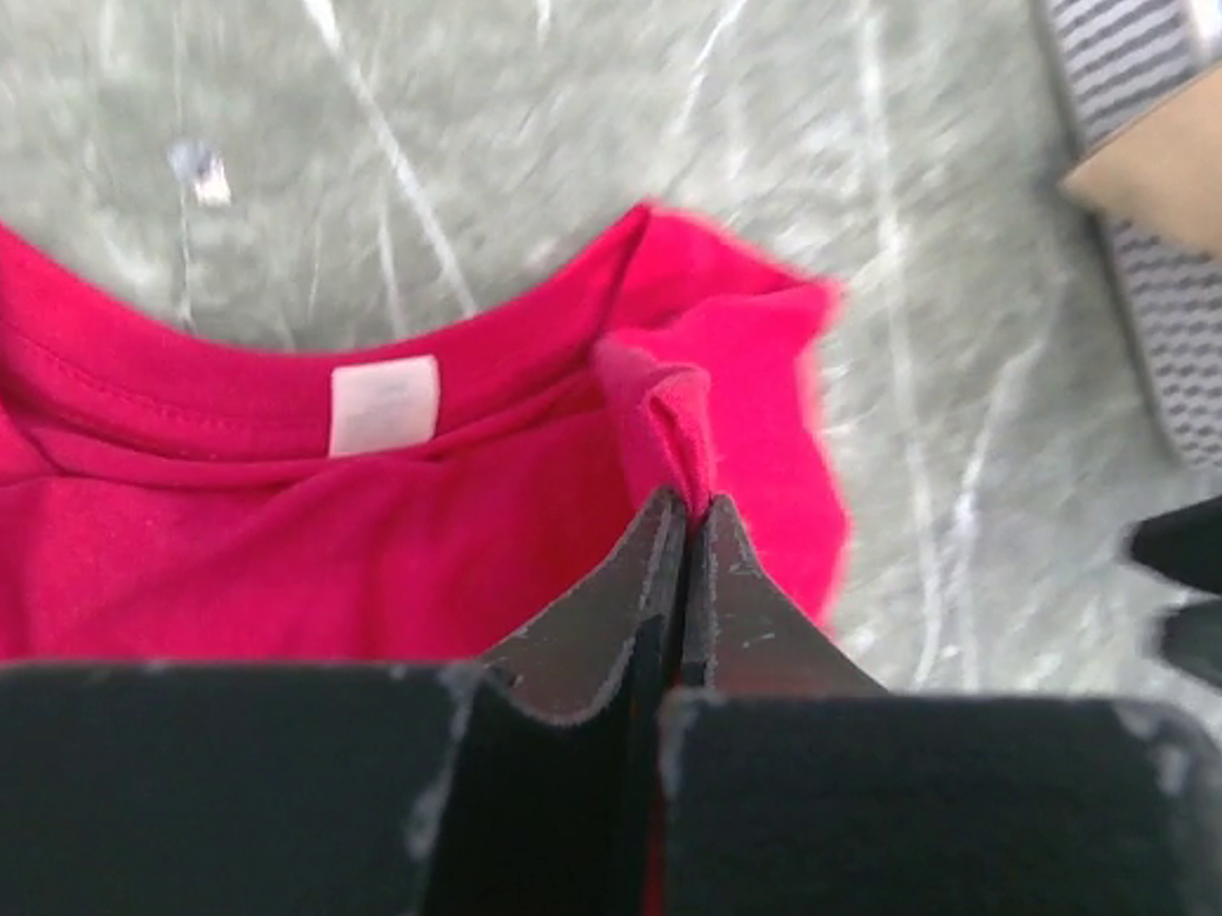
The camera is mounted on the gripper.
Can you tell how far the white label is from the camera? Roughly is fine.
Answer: 22 cm.
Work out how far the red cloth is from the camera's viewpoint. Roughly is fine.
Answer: That's 20 cm.
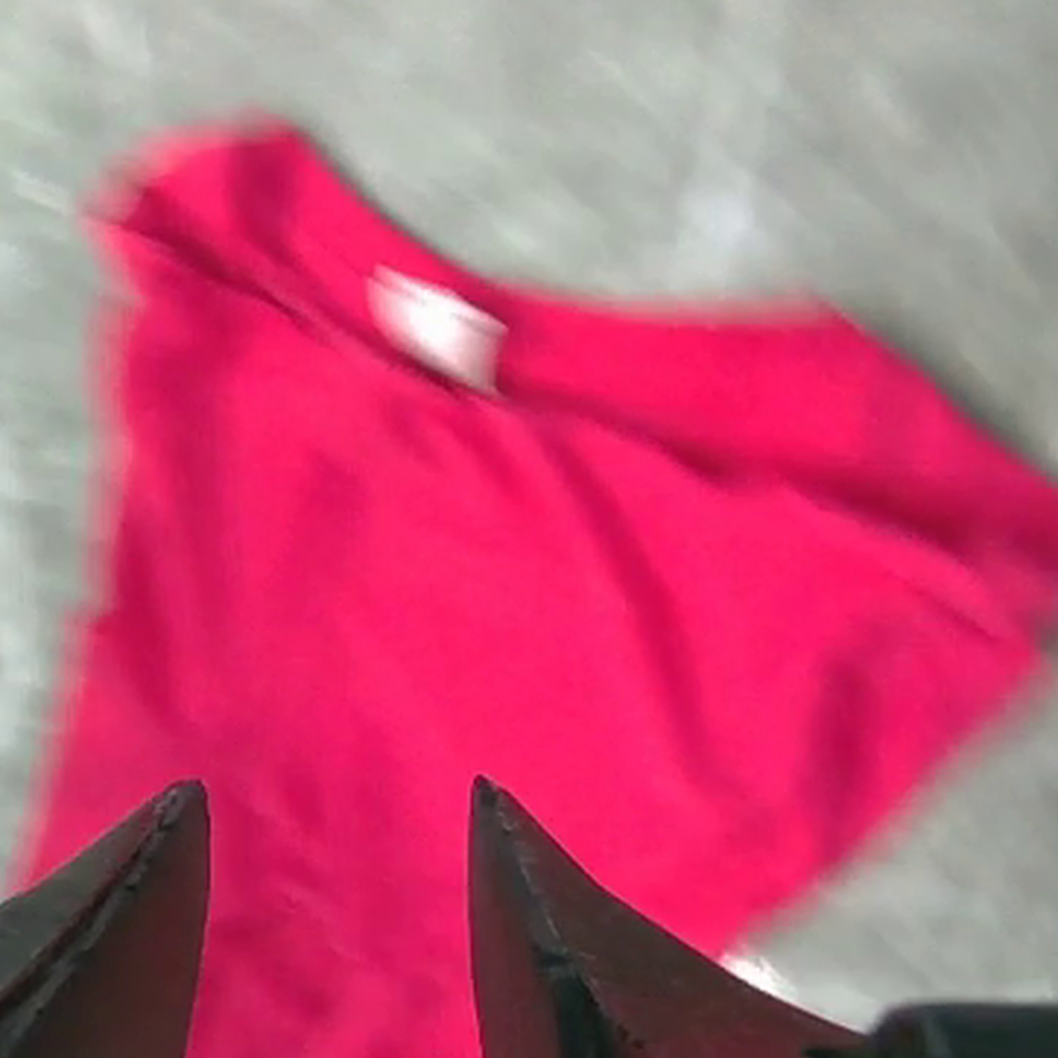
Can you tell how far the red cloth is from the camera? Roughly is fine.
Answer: 28 cm.
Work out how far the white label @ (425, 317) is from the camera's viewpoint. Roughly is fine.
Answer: That's 32 cm.
